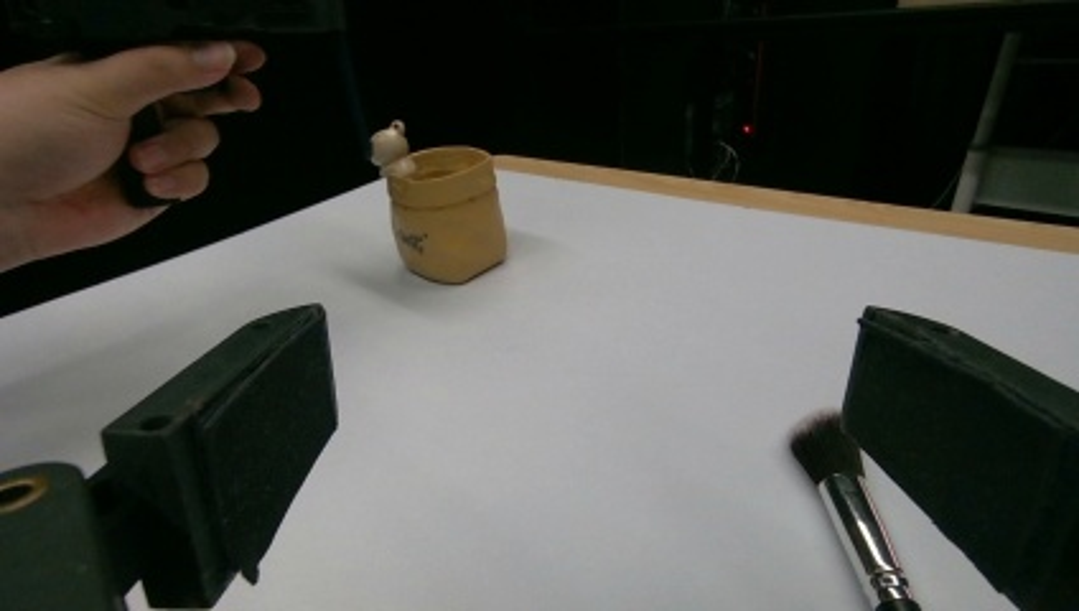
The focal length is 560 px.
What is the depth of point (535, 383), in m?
0.278
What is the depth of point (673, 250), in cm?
38.8
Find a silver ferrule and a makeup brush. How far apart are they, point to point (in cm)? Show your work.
Silver ferrule: pixel (858, 528), depth ≈ 17.4 cm
Makeup brush: pixel (825, 451), depth ≈ 19.8 cm
Gap across the image ≈ 1.8 cm
Depth gap = 19.8 - 17.4 = 2.4 cm
Straight-line distance = √(gap across the image² + depth gap²) = √(1.8² + 2.4²) = 3.0 cm
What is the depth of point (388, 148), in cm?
36.7
